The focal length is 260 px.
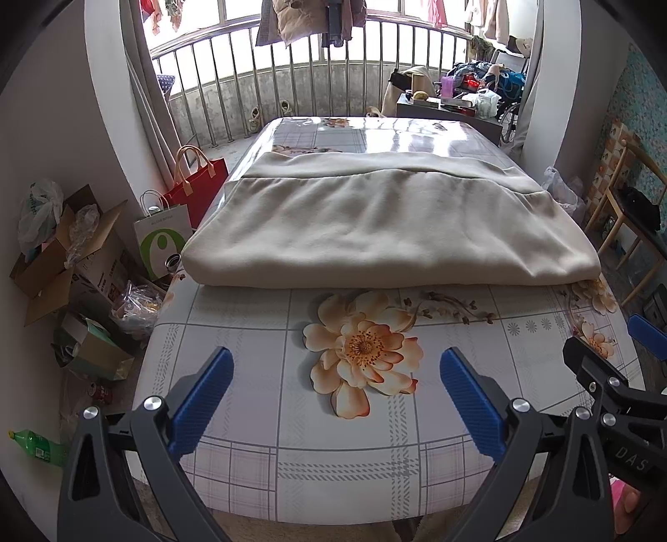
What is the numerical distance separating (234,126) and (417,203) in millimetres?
2154

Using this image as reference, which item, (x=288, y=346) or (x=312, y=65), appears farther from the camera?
(x=312, y=65)

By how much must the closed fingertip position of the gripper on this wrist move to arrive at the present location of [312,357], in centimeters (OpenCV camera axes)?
(-1.6, 2.5, 6.5)

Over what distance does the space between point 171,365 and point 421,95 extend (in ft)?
4.57

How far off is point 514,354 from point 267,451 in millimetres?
219

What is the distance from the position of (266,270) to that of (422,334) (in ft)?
0.48

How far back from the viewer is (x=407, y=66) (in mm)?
1576

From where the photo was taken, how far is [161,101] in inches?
29.51

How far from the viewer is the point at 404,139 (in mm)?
475

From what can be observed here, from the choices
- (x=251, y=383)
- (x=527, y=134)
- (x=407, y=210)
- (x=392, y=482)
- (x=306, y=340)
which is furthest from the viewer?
(x=527, y=134)

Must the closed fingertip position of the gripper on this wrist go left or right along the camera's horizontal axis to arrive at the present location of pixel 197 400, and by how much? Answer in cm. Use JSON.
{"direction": "left", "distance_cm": 4.8}

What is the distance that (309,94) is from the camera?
1698mm

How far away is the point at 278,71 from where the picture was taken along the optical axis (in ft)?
4.86

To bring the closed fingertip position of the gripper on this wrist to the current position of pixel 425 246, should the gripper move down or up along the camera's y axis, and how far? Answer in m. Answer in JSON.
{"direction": "up", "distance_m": 0.067}

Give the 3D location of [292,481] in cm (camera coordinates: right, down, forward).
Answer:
(-2.8, 13.5, 13.3)

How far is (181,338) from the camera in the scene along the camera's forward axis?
20.3 cm

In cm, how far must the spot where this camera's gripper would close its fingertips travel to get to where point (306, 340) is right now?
7.9

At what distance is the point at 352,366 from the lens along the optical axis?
190 mm

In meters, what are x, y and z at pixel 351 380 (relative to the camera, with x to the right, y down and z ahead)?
(0.013, 0.075, 0.183)

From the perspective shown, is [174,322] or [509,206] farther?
[509,206]

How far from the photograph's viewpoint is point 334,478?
13.5 cm

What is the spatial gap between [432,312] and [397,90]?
184.7 cm

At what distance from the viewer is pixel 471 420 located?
0.08 meters

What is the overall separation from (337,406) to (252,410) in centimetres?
6.4

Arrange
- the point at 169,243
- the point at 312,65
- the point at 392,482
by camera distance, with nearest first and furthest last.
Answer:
the point at 392,482, the point at 169,243, the point at 312,65

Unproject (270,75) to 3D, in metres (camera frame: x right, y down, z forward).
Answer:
(-0.496, -1.621, 1.493)

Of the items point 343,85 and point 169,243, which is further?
point 343,85
